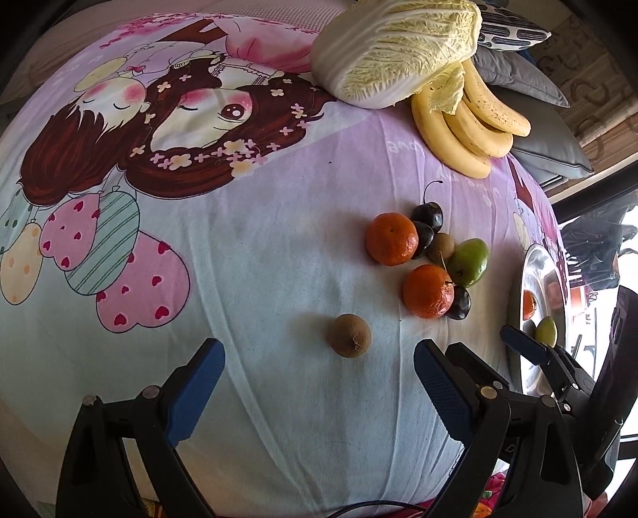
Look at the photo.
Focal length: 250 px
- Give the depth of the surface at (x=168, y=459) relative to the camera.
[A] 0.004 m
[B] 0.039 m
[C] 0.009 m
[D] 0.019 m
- B
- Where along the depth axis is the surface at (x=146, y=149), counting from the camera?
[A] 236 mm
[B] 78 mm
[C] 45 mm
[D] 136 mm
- D
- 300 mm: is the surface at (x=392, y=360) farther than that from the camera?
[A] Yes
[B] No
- B
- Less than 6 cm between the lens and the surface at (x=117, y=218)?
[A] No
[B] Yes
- A
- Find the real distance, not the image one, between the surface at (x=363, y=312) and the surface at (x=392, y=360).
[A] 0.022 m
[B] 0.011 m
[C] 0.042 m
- C
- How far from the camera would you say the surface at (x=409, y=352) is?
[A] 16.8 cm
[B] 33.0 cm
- A
